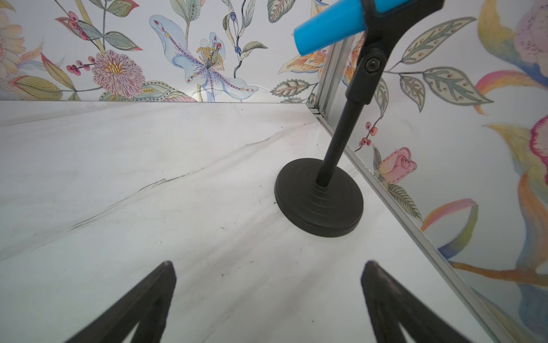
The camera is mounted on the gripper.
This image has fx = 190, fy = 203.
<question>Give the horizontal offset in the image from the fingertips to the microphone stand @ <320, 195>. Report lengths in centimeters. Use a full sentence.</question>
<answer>Measured sideways from the fingers, the position of the microphone stand @ <320, 195> is 6.4cm right.</answer>
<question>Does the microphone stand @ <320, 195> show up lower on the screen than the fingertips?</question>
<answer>No.</answer>
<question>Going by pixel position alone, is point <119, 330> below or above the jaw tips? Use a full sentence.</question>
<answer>In the 2D image, point <119, 330> is below the jaw tips.</answer>
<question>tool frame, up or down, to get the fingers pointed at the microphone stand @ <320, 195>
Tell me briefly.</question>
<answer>Shift down.</answer>
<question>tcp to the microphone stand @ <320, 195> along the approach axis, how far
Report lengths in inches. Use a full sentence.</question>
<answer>The along-axis distance from the fingertips to the microphone stand @ <320, 195> works out to 5.3in.</answer>
